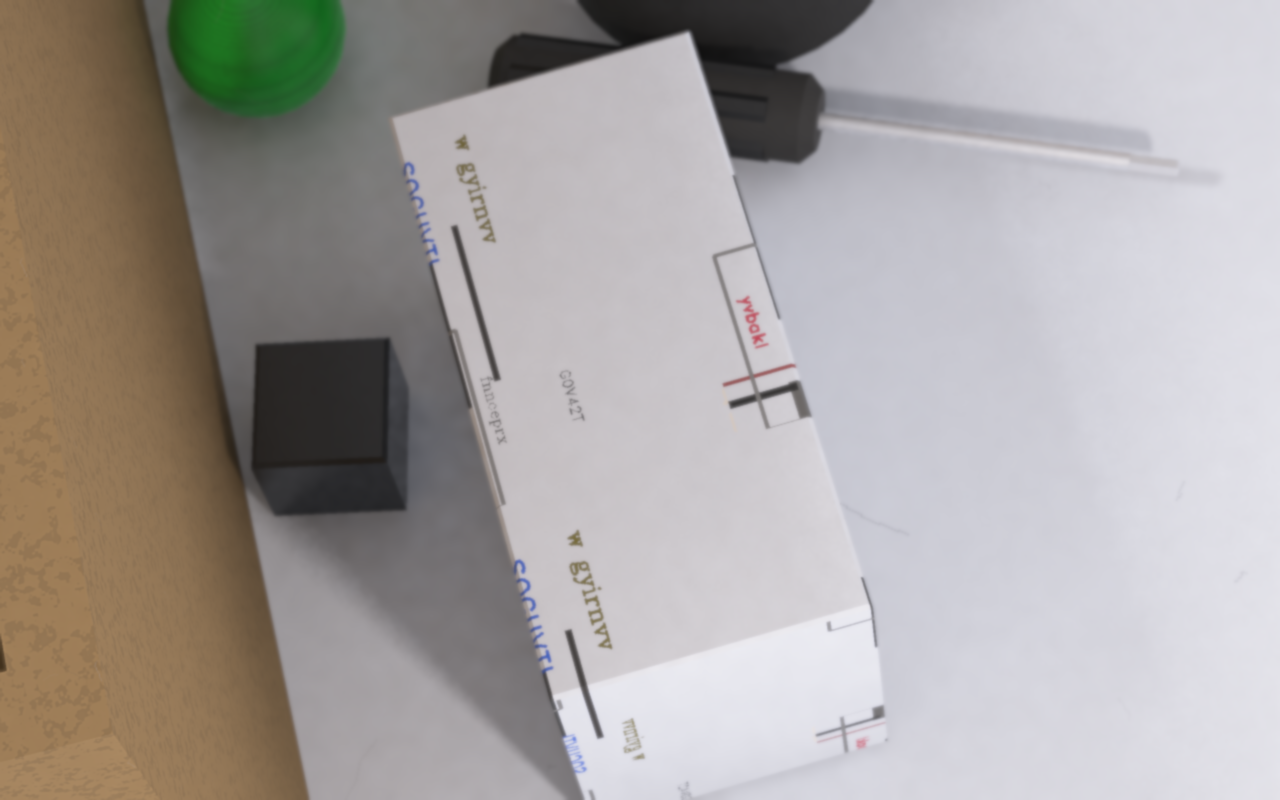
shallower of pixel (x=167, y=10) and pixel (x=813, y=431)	pixel (x=813, y=431)
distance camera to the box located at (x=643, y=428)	67 centimetres
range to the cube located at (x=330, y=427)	73 centimetres
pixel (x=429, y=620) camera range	74 centimetres
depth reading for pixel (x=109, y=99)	69 centimetres
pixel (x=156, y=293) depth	69 centimetres
